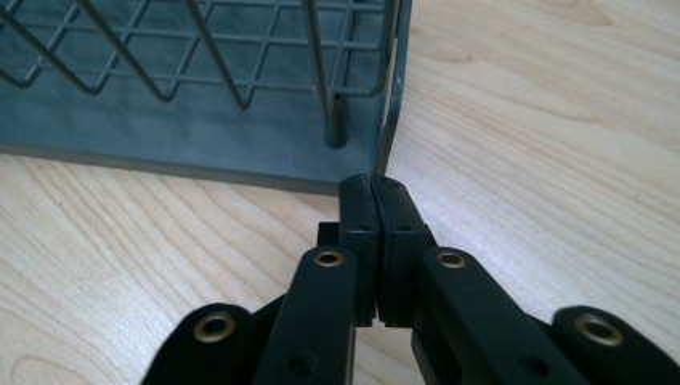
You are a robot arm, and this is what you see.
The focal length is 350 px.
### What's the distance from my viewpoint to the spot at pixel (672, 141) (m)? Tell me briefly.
About 0.152 m from the camera.

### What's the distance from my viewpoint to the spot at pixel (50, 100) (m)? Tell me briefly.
About 0.150 m from the camera.

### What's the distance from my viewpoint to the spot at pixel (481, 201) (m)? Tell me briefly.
About 0.144 m from the camera.

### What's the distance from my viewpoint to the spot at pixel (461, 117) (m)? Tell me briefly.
About 0.161 m from the camera.

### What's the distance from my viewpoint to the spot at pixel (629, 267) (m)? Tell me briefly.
About 0.131 m from the camera.

